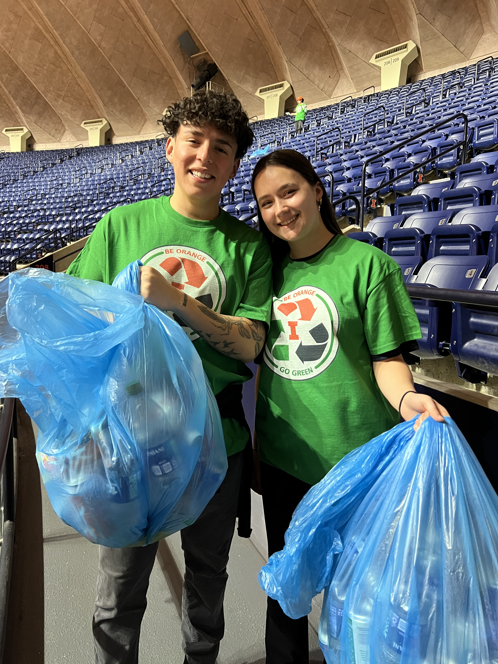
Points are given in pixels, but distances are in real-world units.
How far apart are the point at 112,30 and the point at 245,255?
2483 centimetres

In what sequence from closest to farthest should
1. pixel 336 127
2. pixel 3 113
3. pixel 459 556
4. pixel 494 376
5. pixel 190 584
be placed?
pixel 459 556 < pixel 190 584 < pixel 494 376 < pixel 336 127 < pixel 3 113

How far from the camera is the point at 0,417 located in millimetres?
1889

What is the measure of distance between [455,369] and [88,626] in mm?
1943

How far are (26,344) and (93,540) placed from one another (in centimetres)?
38

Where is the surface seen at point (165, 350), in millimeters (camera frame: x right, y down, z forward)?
(-161, 36, 872)

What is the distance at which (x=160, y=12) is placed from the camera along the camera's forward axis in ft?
66.1

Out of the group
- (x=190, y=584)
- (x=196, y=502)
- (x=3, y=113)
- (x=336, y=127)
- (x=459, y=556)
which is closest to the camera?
(x=459, y=556)

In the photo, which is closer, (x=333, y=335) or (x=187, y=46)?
(x=333, y=335)

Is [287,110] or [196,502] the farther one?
[287,110]

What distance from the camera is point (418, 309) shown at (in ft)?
7.69

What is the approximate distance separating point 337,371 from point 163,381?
17.9 inches

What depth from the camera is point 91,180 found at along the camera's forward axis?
18.0 meters

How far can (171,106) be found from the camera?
3.71 feet

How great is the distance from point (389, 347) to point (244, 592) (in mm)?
1149

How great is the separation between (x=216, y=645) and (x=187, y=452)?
31.8 inches

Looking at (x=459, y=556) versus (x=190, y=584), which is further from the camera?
(x=190, y=584)

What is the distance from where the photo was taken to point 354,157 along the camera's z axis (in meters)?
9.21

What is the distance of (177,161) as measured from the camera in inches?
44.1

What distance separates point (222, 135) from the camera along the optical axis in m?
1.11

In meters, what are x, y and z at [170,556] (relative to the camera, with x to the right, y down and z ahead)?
(-0.34, 0.95, 1.93)

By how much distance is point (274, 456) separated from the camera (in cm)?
120

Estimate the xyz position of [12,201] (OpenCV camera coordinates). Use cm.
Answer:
(-868, -480, 1657)
